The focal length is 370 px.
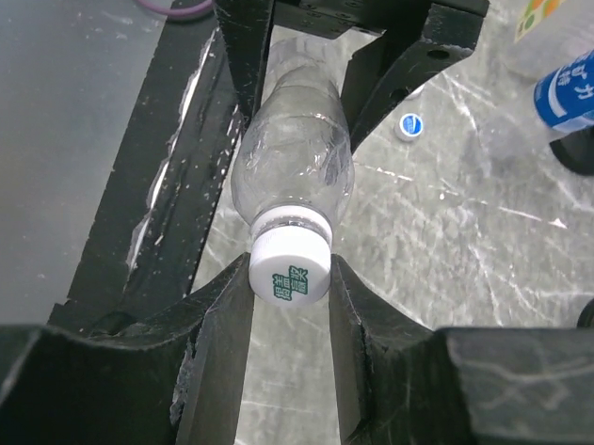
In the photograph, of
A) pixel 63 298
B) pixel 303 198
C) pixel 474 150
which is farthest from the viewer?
pixel 474 150

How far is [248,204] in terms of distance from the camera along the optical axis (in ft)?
0.512

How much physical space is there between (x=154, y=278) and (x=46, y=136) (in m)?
0.193

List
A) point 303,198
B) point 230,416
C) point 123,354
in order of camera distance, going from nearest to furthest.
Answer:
point 123,354 < point 230,416 < point 303,198

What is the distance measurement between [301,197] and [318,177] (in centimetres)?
1.2

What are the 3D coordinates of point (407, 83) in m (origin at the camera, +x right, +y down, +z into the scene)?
(0.047, -0.059, 0.154)

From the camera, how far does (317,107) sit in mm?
166

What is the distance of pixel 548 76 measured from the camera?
1.180ft

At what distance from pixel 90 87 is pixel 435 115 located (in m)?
0.409

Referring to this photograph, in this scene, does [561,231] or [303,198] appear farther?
[561,231]

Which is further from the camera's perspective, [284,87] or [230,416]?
[284,87]

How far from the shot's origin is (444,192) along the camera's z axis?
0.451 meters

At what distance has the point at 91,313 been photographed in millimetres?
379

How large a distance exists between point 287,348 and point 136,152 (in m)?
0.270

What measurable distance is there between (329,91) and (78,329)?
0.351 m

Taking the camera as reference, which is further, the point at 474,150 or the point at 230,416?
the point at 474,150

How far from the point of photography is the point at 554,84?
0.344 m

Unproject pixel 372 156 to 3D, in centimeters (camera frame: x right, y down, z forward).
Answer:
(9.1, -8.0, 44.5)

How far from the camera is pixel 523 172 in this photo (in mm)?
468

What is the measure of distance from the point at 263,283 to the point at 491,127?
1.489ft

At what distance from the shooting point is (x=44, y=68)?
0.408 meters

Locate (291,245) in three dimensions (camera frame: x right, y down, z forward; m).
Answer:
(-0.002, 0.008, 0.125)

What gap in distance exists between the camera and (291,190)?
0.482 ft
